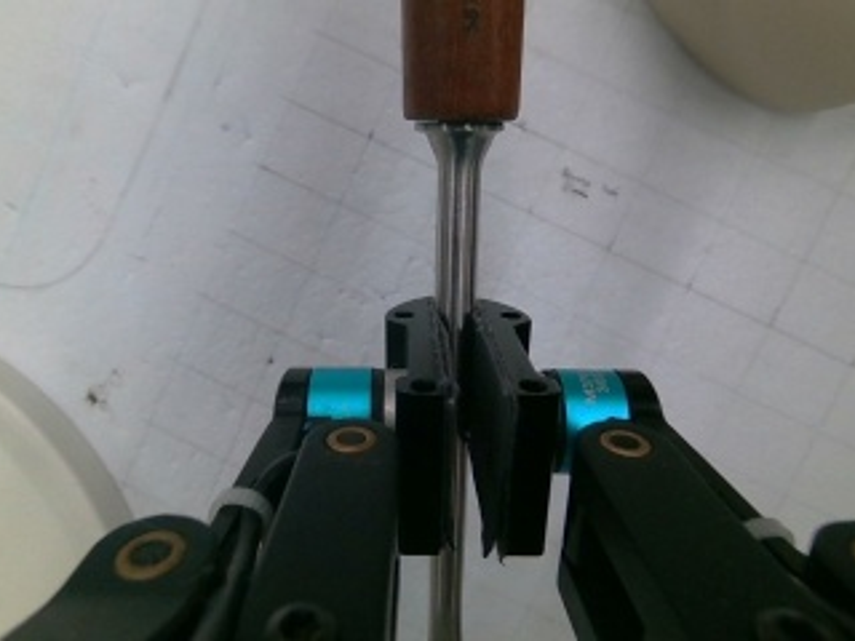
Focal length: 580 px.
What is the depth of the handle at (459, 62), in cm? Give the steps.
Physical size ≈ 1.7 cm
Endpoints: (404, 62), (519, 62)
Size in the image = 519 - 404 = 115 px
Depth = focal length · physical size / size in the image = 580 · 1.7 / 115 = 8.6 cm
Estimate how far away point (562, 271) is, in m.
0.156
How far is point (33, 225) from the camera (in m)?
0.162
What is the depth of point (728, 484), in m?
0.068
